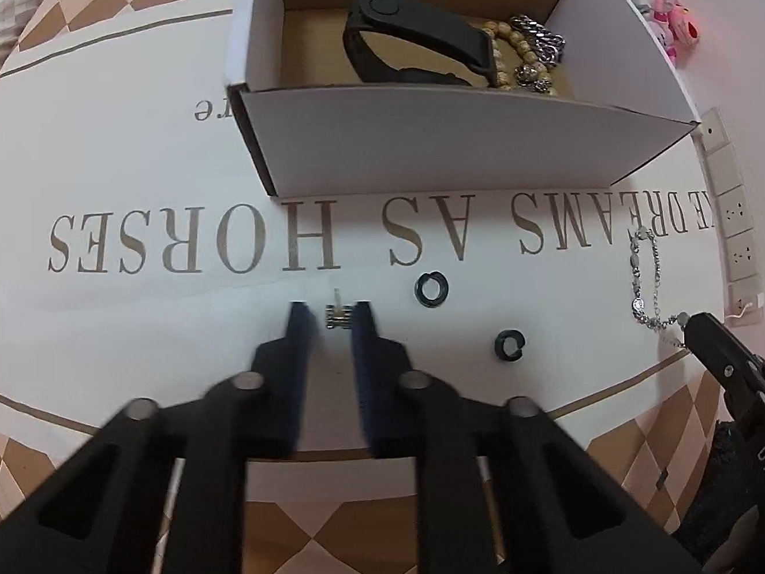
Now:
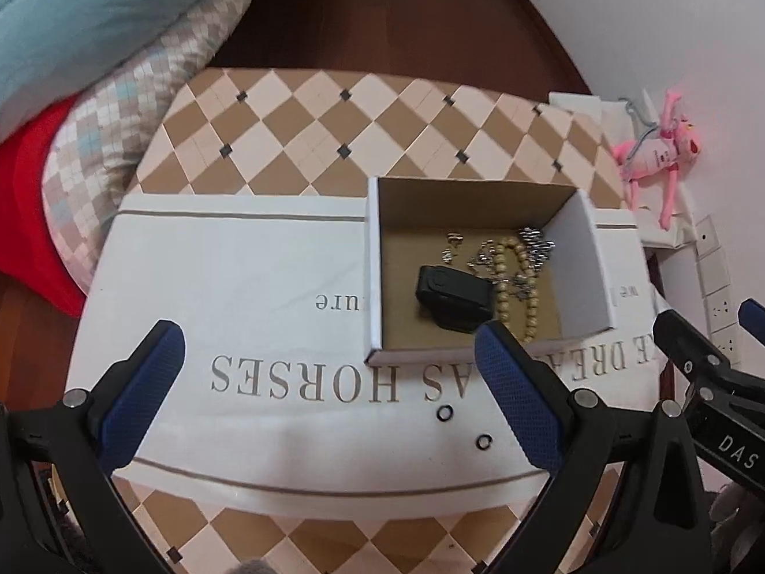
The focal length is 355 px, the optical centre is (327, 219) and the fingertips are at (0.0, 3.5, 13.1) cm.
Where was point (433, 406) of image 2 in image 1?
[407, 275]
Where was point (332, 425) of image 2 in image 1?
[214, 315]
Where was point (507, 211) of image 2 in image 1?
out of view
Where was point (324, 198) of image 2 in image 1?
out of view
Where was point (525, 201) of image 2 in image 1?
out of view
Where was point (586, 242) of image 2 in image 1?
[619, 6]
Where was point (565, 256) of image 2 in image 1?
[587, 42]
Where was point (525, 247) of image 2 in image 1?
[524, 36]
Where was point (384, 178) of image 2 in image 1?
out of view
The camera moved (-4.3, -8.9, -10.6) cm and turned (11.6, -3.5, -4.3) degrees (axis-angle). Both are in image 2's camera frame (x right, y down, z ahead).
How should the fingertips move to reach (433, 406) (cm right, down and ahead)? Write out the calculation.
In image 1: (407, 275)
Lens distortion: too large to triangulate
Depth ≈ 23.2 cm
Right of the camera ≈ 8.0 cm
Down from the camera ≈ 14.0 cm
From the fingertips = (right, down, depth) - fingertips = (8.0, 14.0, 23.2) - (0.0, 3.5, 13.1) = (8.0, 10.5, 10.1) cm
Is that point where the fingertips would close? no
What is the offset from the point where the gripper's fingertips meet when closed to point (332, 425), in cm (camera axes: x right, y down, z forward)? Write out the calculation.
In image 1: (214, 315)
Lens distortion: large, but it has little effect on this depth
With the camera's turn undone = (214, 315) rotated by (-11.6, 3.5, 4.3) degrees = (220, 386)
Shift in x = 220 - 332 = -112 px
Pixels from centre = 220 - 327 = -107 px
Depth = (focal length * move right - pixels from centre * move ahead) / shift = (355 * (-4.3) - (-107) * (-10.6)) / (-112) = (-1526.5 - 1134.2) / (-112) = -2660.7 / (-112) = 23.8 cm
Right of the camera ≈ 0.4 cm
Down from the camera ≈ 15.7 cm
From the fingertips = (right, down, depth) - fingertips = (0.4, 15.7, 23.8) - (0.0, 3.5, 13.1) = (0.4, 12.2, 10.7) cm
Is that point where the fingertips would close? no
